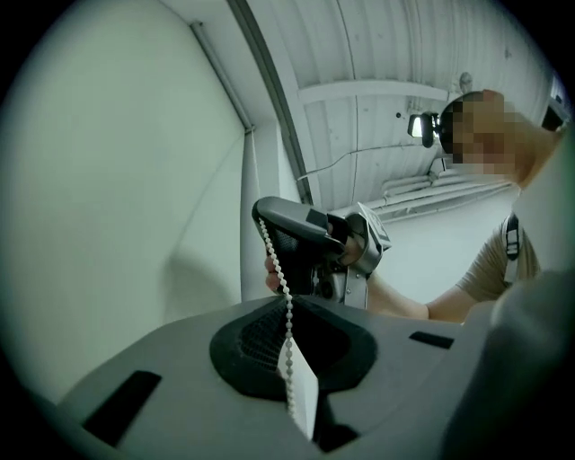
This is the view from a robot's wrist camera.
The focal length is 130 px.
viewer distance to the surface at (271, 132):
0.656 m
depth order the surface at (301, 227) vs the surface at (321, 153) - farther:
The surface at (321, 153)
viewer distance to the surface at (358, 312):
0.069 m
distance camera to the surface at (322, 197):
1.916 m
